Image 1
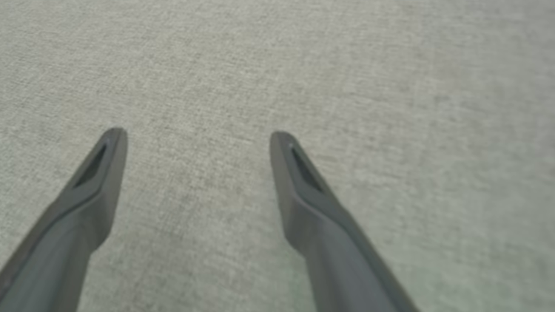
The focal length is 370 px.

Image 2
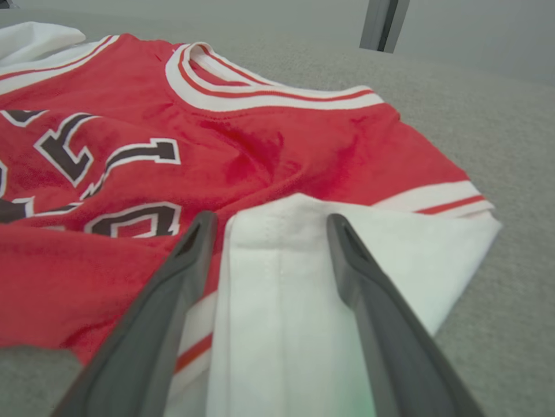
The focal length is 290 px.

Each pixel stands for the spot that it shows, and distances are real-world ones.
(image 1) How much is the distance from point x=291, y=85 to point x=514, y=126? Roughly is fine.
0.07 m.

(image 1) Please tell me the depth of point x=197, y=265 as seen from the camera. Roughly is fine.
0.10 m.

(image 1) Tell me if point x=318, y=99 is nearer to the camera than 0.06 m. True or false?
False.

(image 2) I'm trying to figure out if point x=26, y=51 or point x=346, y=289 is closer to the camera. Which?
Point x=346, y=289.

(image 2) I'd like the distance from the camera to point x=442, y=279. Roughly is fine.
0.10 m.

